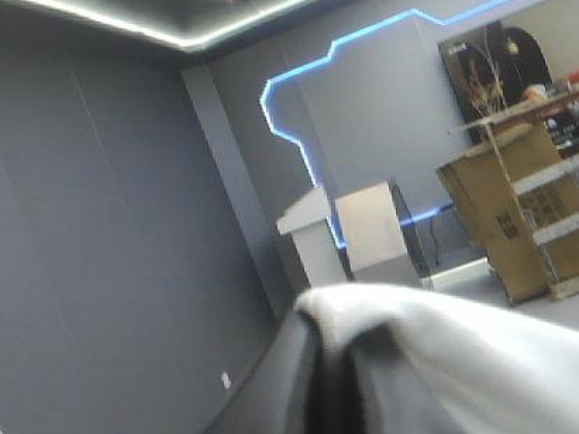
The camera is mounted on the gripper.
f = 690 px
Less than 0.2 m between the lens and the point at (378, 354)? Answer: Yes
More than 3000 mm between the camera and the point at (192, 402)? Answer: Yes
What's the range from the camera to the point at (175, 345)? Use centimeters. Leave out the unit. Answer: 427.9
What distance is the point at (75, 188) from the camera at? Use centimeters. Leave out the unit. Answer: 385.2
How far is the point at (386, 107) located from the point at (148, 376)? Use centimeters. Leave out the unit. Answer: 289.0
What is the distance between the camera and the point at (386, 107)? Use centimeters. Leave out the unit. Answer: 558.5
